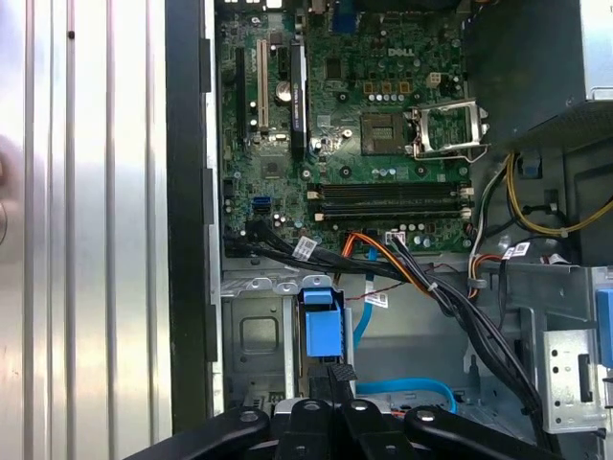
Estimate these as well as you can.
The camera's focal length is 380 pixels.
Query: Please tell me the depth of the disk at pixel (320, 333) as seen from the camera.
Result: Roughly 22.4 cm.
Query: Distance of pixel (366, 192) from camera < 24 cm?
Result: Nope
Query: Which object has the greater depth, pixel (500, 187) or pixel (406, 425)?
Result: Farther: pixel (500, 187)
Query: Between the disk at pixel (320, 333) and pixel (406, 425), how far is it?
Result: Roughly 11.3 cm in a straight line.
